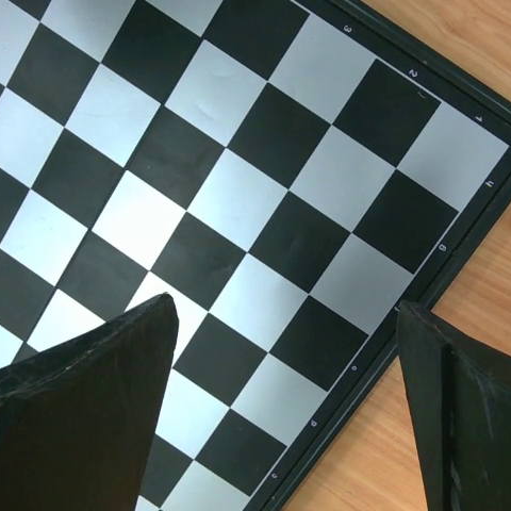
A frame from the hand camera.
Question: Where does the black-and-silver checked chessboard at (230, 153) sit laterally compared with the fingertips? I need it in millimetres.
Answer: About 28 mm to the left.

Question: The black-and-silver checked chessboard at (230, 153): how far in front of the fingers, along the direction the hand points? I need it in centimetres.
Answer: About 9.1 cm, forward only.

